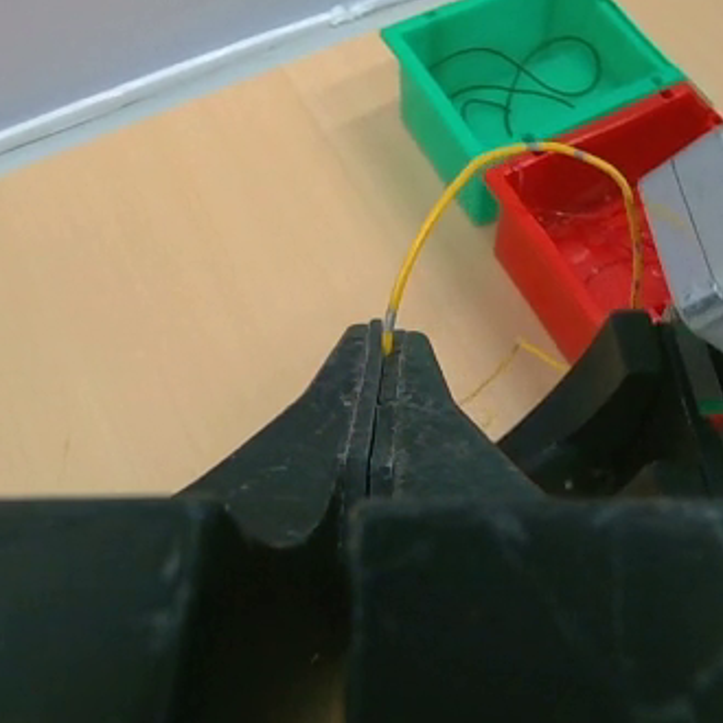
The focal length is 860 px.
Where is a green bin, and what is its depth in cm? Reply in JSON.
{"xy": [531, 58], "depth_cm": 58.7}
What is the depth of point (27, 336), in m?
0.490
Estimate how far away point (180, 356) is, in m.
0.485
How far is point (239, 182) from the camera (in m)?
0.549
